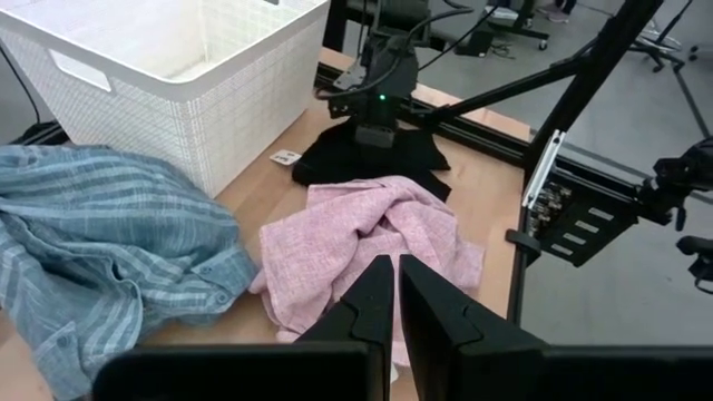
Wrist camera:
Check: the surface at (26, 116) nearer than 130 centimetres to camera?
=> No.
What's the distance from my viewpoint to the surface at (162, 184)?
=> It's roughly 40.0 centimetres from the lens.
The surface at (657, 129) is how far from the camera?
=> Around 292.6 centimetres.
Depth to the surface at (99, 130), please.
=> The camera is 49.0 centimetres from the surface at (99, 130).
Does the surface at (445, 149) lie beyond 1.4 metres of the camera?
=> No.
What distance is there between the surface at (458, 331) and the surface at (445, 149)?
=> That's roughly 70.7 centimetres.
